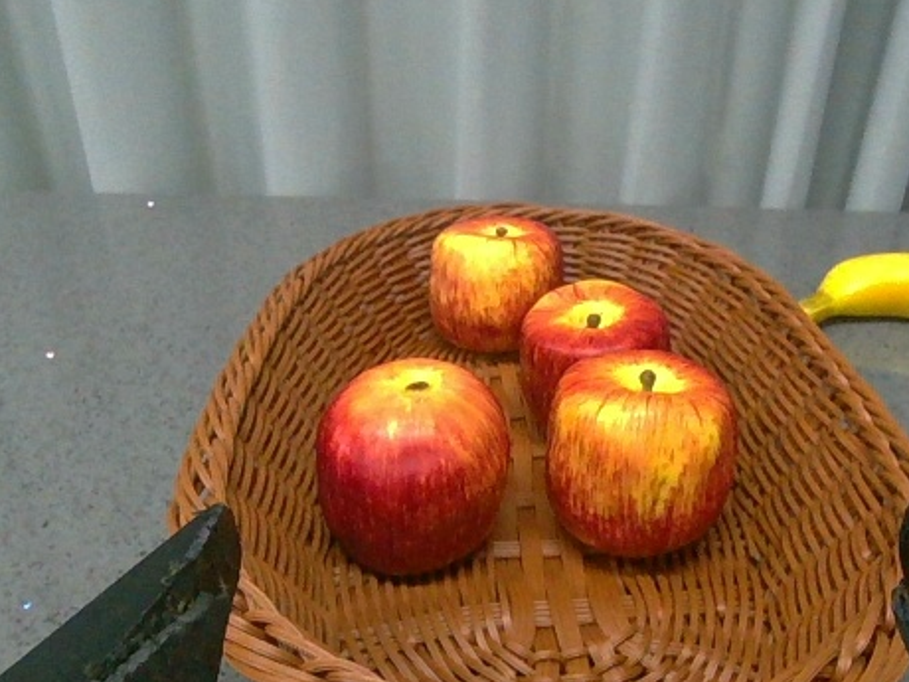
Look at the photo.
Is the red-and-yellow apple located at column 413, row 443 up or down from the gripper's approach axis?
down
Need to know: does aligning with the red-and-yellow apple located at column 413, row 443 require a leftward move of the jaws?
yes
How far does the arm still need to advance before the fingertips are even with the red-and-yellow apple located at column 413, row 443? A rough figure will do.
13 cm
